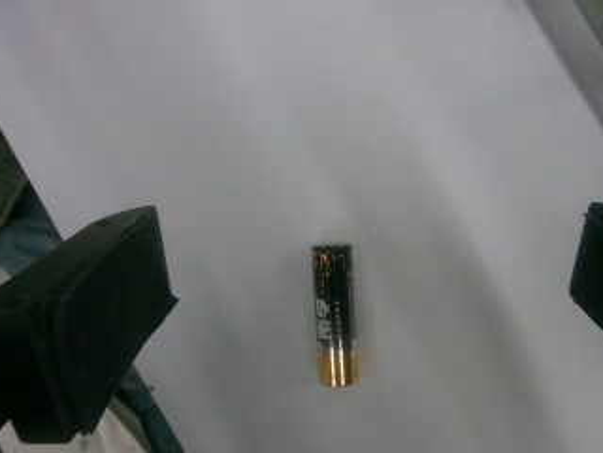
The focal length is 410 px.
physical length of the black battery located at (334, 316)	0.048 meters
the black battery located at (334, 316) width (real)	0.013 meters
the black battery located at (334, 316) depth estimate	0.139 meters
